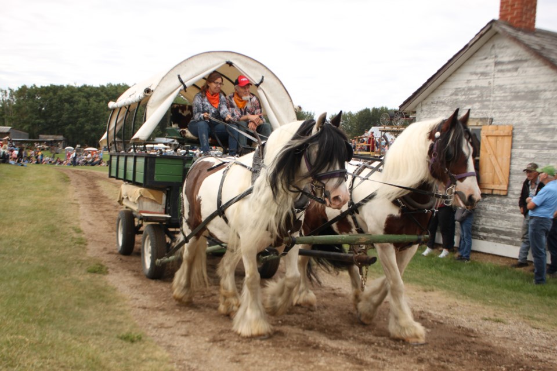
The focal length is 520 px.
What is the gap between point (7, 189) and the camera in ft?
56.6

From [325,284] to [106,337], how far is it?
3.90 m

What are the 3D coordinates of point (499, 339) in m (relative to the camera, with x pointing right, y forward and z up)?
(2.29, 5.36, -1.60)

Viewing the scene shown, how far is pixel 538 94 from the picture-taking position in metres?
9.61

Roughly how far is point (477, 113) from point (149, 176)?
7.05 m

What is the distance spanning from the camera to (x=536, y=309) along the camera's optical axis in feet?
22.2

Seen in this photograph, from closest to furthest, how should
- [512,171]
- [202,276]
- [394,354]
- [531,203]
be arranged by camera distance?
1. [394,354]
2. [202,276]
3. [531,203]
4. [512,171]

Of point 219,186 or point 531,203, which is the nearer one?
point 219,186

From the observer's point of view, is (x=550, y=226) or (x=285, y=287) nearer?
(x=285, y=287)

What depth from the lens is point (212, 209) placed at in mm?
5547

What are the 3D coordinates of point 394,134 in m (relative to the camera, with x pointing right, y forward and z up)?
(5.20, 23.19, 2.28)

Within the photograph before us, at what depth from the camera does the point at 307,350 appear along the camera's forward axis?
183 inches

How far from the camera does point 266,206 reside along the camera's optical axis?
459cm

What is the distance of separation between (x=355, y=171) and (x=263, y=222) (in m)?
1.50

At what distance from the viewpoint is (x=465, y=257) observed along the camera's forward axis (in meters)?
9.99

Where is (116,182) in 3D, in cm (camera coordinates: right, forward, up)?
(-725, 2309, 12)

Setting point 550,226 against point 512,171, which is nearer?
point 550,226

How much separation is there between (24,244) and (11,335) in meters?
5.05

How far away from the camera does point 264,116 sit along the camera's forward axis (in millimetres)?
8570

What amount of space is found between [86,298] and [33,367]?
2.33m

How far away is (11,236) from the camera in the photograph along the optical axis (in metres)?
9.26

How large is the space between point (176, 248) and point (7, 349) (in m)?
2.75

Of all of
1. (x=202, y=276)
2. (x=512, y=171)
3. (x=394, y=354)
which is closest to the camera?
(x=394, y=354)
